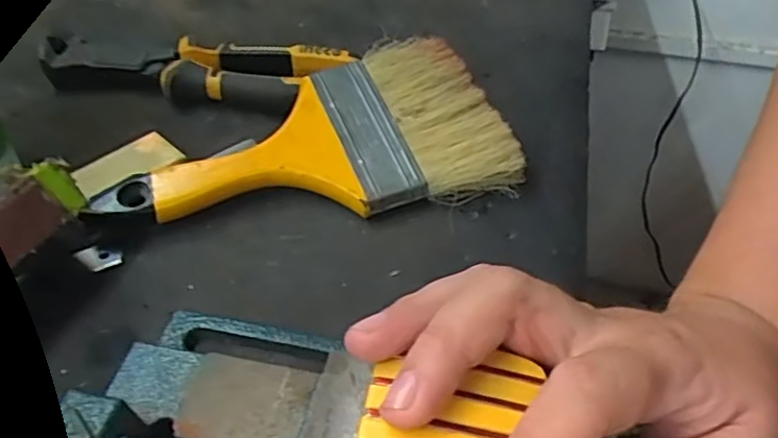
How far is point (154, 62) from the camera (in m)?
0.41
